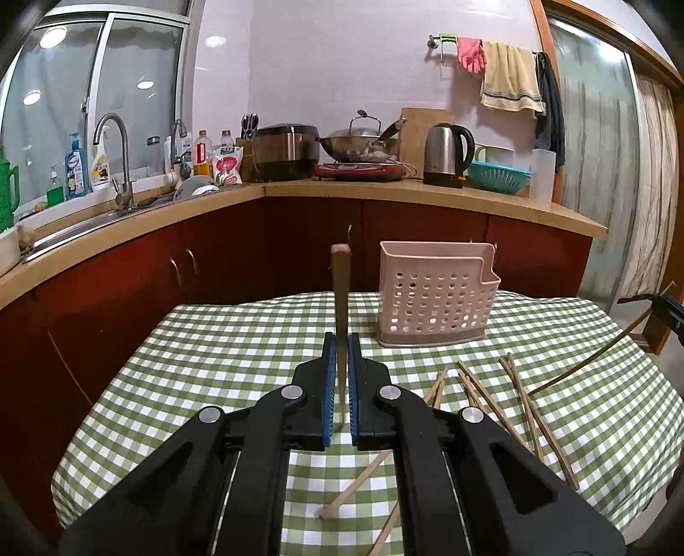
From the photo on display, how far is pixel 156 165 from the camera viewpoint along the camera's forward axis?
0.960 meters

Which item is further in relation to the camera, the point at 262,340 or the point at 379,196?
the point at 379,196

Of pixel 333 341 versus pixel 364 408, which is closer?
pixel 364 408

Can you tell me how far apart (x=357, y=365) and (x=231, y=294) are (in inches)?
31.40

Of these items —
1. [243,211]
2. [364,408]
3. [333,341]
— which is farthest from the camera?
[243,211]

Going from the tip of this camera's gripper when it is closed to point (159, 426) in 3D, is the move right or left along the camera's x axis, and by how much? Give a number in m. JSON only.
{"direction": "left", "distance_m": 0.221}

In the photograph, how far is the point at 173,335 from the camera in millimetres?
394

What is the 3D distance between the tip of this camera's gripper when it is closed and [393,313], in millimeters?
245

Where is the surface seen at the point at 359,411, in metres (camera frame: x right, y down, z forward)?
(0.005, 0.039, 0.070)

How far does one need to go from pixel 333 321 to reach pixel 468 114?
1.151 m

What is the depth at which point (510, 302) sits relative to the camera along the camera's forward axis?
49.0cm

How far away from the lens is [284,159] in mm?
933

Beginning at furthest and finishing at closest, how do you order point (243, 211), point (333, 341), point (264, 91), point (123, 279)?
point (264, 91) → point (243, 211) → point (123, 279) → point (333, 341)

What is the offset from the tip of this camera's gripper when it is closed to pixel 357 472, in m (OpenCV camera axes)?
(0.015, 0.156, 0.073)

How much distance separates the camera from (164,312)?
0.550 metres

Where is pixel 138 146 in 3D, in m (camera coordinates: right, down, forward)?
(-1.032, -0.658, 0.912)

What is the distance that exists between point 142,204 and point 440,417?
3.456 feet

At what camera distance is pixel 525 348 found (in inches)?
13.94

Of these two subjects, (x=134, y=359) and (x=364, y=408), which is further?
(x=134, y=359)

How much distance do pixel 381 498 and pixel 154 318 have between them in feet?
2.009

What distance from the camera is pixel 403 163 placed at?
3.638 feet

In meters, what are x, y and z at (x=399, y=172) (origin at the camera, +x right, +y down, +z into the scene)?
(0.222, -0.396, 0.940)

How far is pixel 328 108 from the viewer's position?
1.200 meters

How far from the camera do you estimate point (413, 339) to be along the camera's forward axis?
37.9 cm

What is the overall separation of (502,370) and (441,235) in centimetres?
46.6

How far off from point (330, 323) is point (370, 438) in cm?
38.5

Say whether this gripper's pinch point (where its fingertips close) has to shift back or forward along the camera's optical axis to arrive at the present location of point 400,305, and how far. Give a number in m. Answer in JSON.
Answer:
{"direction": "forward", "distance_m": 0.225}
